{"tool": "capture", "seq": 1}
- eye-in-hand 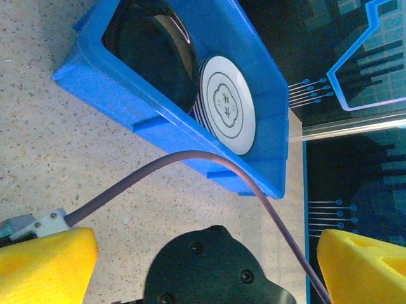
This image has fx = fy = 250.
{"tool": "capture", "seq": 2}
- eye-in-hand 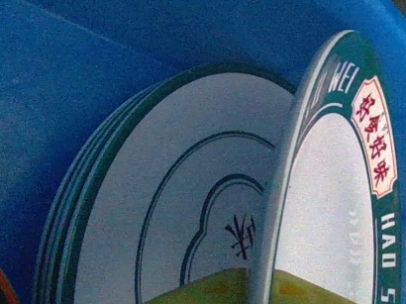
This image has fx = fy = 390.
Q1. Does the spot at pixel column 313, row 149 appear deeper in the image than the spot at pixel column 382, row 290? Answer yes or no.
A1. no

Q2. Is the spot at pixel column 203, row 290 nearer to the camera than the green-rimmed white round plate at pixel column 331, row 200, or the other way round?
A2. spot at pixel column 203, row 290

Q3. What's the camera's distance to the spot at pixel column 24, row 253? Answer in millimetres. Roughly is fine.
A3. 131

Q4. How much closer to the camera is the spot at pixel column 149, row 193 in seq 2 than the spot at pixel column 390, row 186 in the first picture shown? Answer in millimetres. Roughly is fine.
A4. 585

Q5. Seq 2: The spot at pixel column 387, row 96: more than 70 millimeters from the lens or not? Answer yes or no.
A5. yes

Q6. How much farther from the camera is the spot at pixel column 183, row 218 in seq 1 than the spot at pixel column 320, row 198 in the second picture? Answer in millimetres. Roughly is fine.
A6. 200

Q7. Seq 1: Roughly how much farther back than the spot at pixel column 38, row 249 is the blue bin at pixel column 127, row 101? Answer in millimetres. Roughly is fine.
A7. 158

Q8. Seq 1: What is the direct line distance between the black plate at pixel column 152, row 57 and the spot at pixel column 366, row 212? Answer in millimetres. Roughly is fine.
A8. 761

